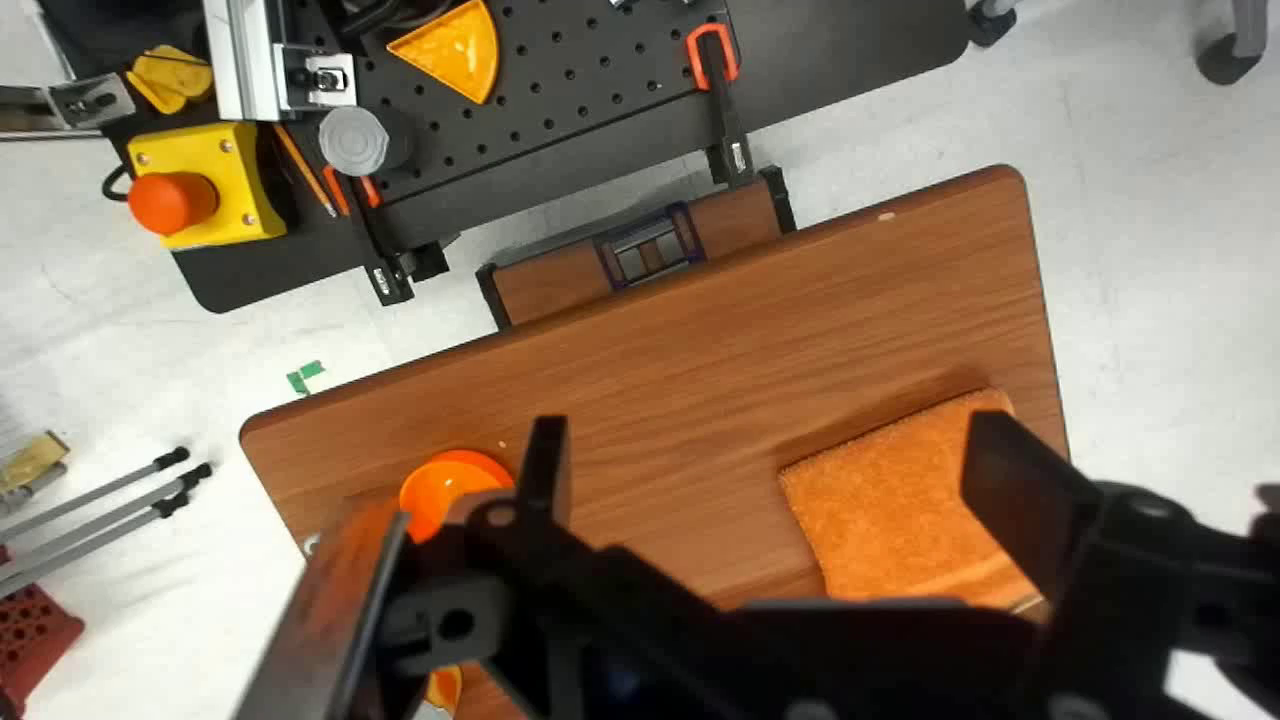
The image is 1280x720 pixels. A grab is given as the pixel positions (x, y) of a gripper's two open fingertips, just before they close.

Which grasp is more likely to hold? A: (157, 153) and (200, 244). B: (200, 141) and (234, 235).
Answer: A

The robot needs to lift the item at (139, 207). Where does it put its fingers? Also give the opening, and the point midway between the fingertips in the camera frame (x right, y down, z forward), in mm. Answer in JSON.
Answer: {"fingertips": [[159, 155], [199, 242]], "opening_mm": 58, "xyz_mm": [-303, -107, 482]}

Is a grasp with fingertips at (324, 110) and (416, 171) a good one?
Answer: Yes

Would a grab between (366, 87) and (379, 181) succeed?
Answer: Yes

